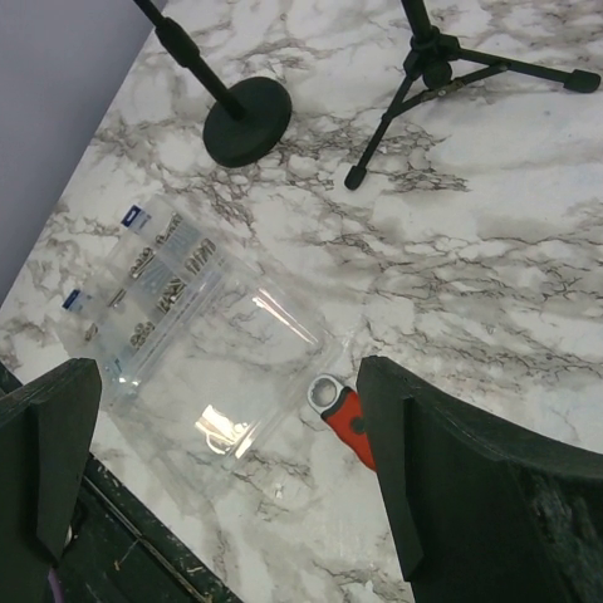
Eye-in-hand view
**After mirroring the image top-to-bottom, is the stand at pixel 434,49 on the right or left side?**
right

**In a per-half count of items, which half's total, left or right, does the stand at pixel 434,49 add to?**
right

